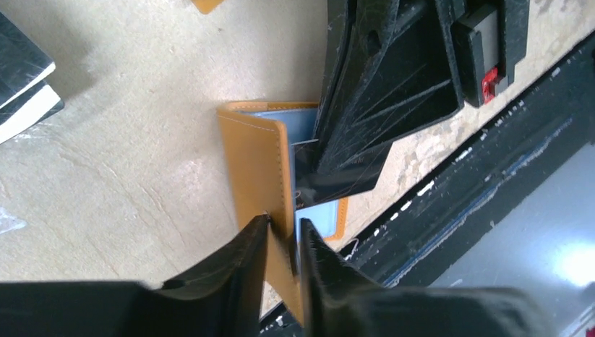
Quick check: how far is the point at (x=71, y=121) from the point at (x=226, y=71)? In millimetres, please. No need to be exact. -> 81
Let me know the depth of the point at (x=387, y=82). In millimetres, please. No need to be exact. -> 141
So how far away from us is the point at (x=71, y=121) in this picture? In millimetres, please. No need to be exact. -> 153
how far away is the point at (x=22, y=252) from the camera in this shot
In millimetres, please. No need to be exact. -> 167
For this image, determine the depth of the point at (x=226, y=71). In millimetres, please. No need to be exact. -> 172
I want to know how far the point at (x=403, y=131) is from the point at (x=387, y=82). In millimetres, please. No need to be exact. -> 31
please estimate depth for the point at (x=416, y=243)
In millimetres, please. No need to be exact. -> 286
